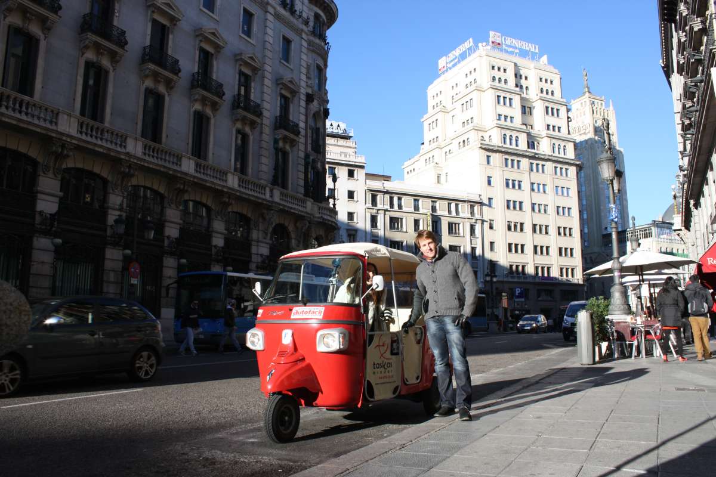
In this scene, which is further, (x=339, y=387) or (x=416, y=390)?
(x=416, y=390)

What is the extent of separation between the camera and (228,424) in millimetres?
6707

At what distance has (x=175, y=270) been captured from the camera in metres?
26.0

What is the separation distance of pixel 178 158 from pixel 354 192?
41.5 meters

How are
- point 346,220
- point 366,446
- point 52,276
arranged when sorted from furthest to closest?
point 346,220
point 52,276
point 366,446

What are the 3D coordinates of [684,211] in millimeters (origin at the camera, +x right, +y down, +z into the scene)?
(24899, -2024, 41781)

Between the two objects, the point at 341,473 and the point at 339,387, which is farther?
the point at 339,387

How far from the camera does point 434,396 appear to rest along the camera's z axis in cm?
703

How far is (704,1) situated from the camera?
18.9 metres

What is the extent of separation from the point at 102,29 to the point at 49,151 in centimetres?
638

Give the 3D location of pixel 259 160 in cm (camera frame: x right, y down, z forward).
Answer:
(-583, -459, 3234)

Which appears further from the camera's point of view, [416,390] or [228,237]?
[228,237]

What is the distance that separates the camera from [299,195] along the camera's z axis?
34562mm

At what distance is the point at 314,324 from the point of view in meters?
5.76

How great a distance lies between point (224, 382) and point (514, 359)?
874 cm

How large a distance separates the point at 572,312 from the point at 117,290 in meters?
21.9

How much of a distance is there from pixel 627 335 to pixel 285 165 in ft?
81.2

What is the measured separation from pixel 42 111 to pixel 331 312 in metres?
19.4

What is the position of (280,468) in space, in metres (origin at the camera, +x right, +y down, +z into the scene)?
(-0.65, 1.92, 4.57)

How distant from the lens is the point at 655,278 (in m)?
20.9

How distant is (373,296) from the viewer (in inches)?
248

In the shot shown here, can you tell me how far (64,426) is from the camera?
630 cm

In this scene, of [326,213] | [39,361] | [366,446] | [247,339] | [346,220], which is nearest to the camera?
[366,446]
